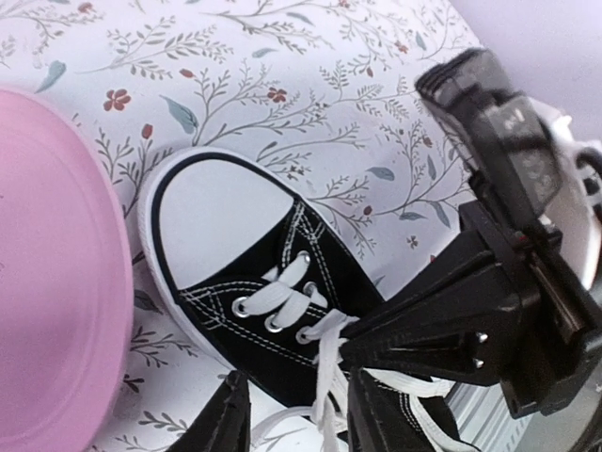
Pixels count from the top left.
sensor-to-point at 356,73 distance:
9.7 inches
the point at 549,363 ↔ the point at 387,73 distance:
10.2 inches
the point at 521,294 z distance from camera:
3.7 inches
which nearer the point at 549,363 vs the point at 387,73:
the point at 549,363
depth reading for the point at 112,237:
4.8 inches
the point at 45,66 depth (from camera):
5.5 inches
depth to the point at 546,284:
3.8 inches
